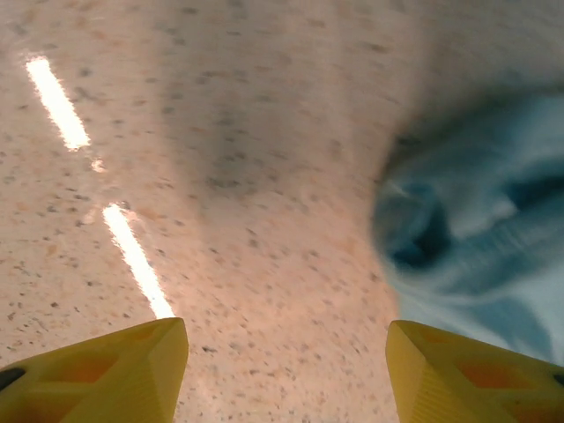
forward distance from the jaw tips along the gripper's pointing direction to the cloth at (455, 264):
2.9 centimetres.
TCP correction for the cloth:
Right 5.7 centimetres; up 0.4 centimetres.
